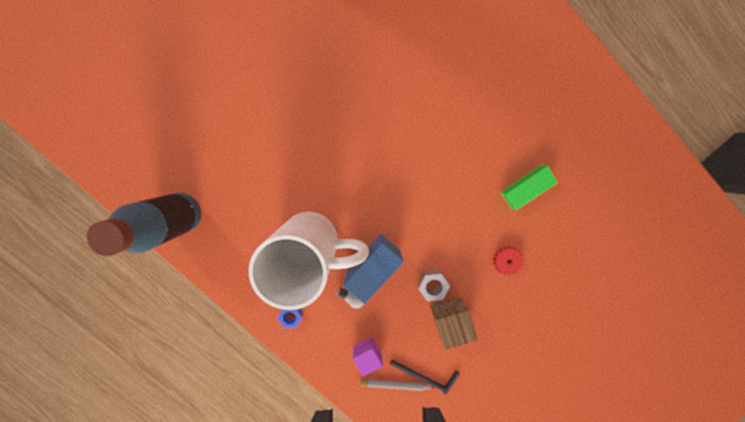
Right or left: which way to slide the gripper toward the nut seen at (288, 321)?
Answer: Left, that's it.
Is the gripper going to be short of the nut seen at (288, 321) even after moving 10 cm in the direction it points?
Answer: Yes.
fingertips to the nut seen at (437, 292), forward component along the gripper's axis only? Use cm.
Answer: 26.4 cm in the pointing direction.
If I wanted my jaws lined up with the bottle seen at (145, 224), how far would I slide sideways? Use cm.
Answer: Around 20.6 cm to the left.
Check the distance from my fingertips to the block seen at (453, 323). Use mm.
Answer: 263 mm, roughly.
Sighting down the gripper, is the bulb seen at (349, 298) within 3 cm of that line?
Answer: No.
